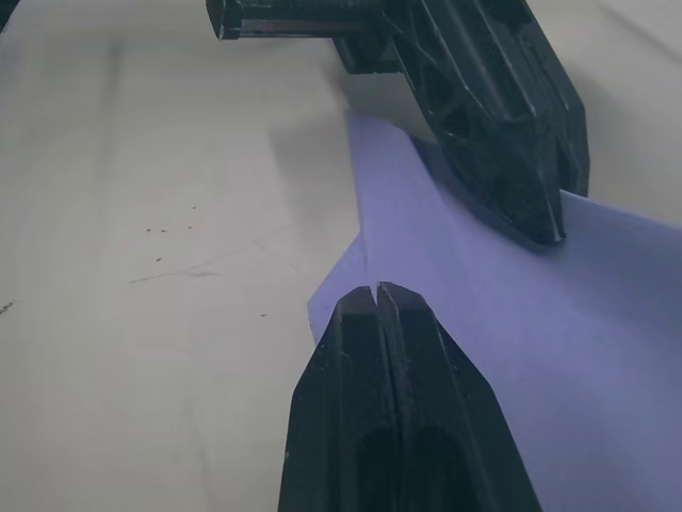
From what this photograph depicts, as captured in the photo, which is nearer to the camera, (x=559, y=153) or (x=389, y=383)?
(x=389, y=383)

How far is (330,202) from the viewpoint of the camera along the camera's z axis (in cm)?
13.4

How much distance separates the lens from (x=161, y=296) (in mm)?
123

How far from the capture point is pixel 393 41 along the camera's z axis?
0.115 m

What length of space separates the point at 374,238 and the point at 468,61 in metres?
0.053

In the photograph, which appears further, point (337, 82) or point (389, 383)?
point (337, 82)

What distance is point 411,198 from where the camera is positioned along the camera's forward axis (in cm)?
13.1

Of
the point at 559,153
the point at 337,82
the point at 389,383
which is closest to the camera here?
the point at 389,383

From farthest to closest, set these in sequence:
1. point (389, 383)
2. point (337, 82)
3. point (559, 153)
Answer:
point (337, 82)
point (559, 153)
point (389, 383)

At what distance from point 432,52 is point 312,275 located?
0.067m

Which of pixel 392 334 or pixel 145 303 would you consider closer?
pixel 392 334

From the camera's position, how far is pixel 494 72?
0.313ft

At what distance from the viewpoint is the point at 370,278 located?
4.59 inches

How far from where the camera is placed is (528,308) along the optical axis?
0.105m

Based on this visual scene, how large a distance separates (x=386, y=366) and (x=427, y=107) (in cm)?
7.5

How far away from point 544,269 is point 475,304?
2.1 cm

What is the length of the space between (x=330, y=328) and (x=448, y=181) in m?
0.075

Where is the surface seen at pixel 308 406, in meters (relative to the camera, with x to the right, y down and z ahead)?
(-0.005, 0.024, 0.065)

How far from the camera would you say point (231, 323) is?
11.6 centimetres

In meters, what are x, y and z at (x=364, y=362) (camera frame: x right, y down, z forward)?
(0.004, 0.017, 0.066)

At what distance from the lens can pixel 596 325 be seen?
3.95 inches

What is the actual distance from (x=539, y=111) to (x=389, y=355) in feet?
0.216

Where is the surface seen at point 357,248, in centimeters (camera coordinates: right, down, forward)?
(0.5, -0.1, 12.4)
